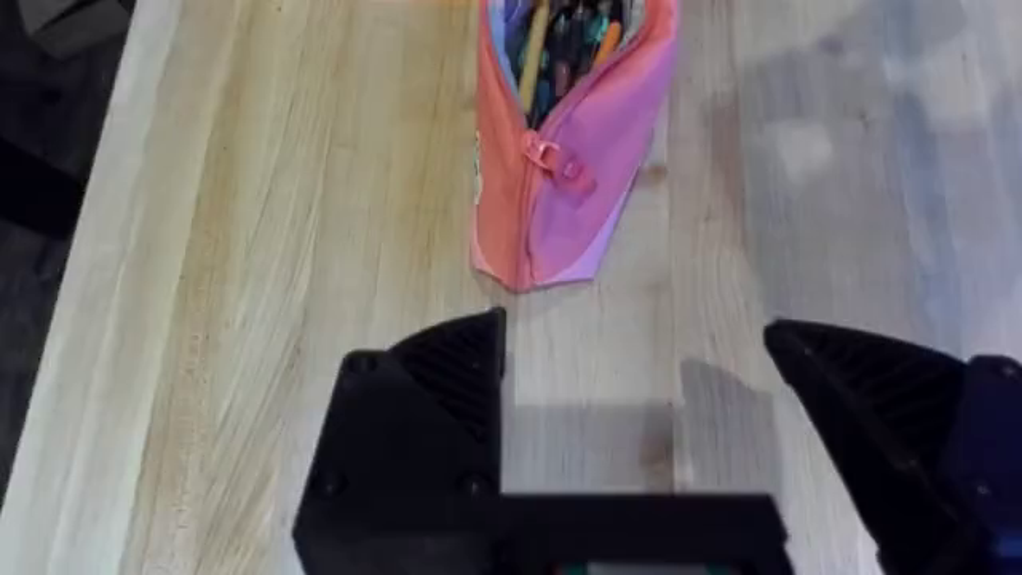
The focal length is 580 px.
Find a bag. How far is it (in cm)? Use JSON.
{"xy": [554, 170], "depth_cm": 28.5}
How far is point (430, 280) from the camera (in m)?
0.368
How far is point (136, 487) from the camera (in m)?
0.354
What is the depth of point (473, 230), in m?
0.371
